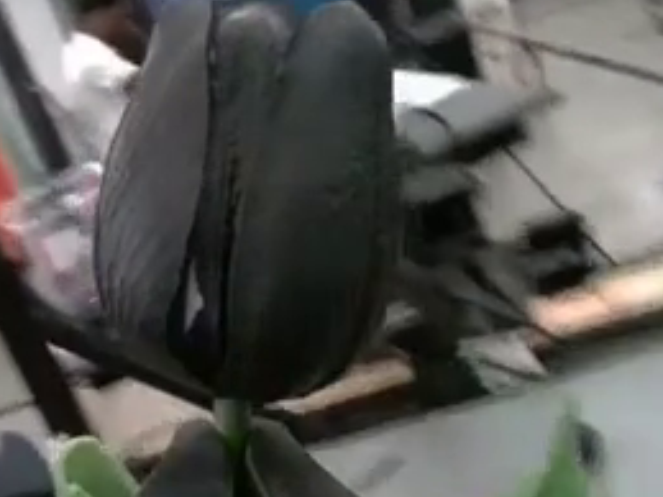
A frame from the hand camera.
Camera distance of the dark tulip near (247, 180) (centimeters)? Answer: The depth of the dark tulip near (247, 180) is 9.6cm.
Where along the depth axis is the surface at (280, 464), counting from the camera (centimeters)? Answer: Relative to the camera, the surface at (280, 464) sits at a depth of 8.8cm.
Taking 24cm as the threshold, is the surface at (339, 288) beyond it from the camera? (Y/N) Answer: N
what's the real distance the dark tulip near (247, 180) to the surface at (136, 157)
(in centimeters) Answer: In the real scene, the dark tulip near (247, 180) and the surface at (136, 157) are separated by 1.4cm, point to point.
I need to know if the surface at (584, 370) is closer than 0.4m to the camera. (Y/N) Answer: N
